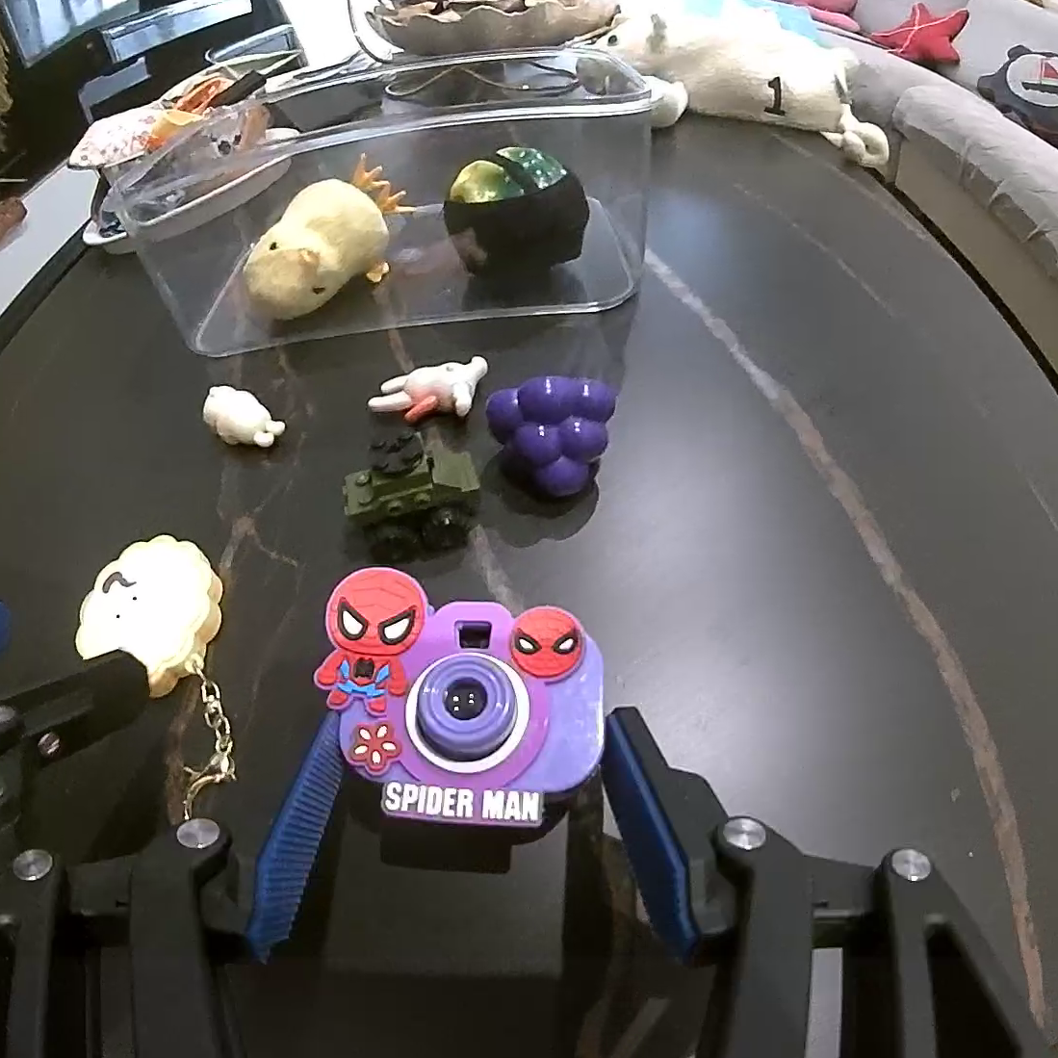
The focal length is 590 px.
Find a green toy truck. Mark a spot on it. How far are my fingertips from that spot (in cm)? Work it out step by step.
Where the fingertips would meet: pixel (476, 723), depth ~ 12.9 cm
Green toy truck: pixel (412, 502), depth ~ 16.6 cm
Forward = object depth - fingertip depth = 16.6 - 12.9 = 3.7 cm
Right of the fingertips ~ -1.8 cm
Down from the fingertips ~ -5.3 cm
Distance = sqrt(forward**2 + right**2 + down**2) = sqrt(3.7**2 + (-1.8)**2 + (-5.3)**2) = 6.7 cm
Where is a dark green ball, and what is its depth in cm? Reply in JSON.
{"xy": [516, 207], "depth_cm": 19.6}
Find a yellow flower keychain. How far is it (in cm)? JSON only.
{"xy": [151, 611], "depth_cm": 16.7}
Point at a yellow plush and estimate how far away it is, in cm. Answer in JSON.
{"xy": [321, 251], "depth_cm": 21.4}
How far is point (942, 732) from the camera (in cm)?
12.6
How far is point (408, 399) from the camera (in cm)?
20.7
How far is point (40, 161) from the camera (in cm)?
112.1
